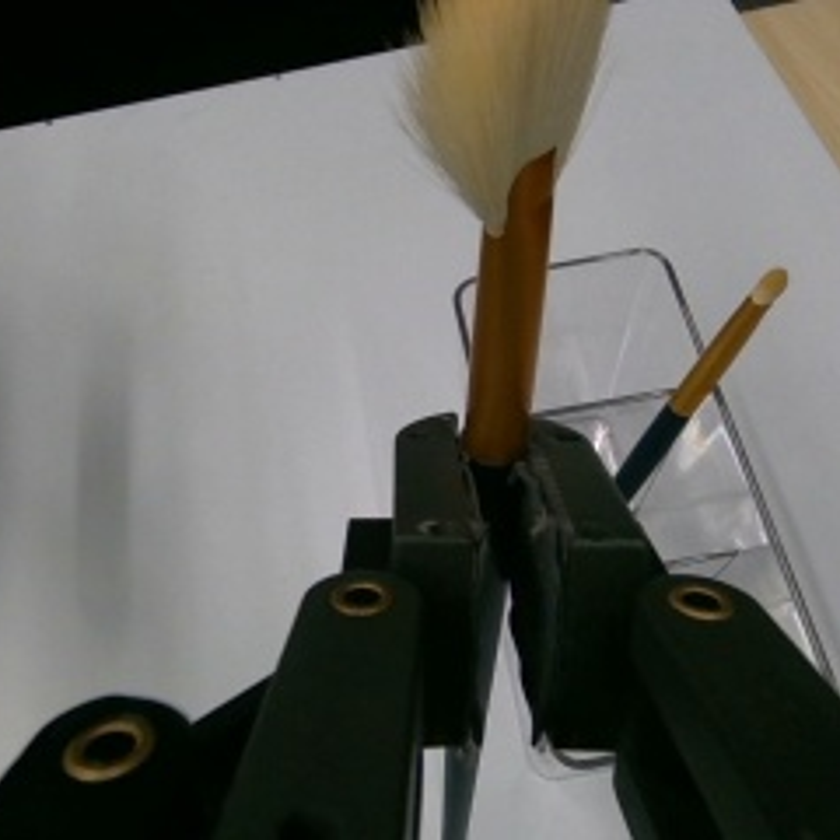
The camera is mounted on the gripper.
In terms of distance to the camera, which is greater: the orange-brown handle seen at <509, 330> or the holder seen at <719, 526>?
the holder

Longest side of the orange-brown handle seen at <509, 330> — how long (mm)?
36 mm

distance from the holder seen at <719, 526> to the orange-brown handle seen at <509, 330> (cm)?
14.0 cm

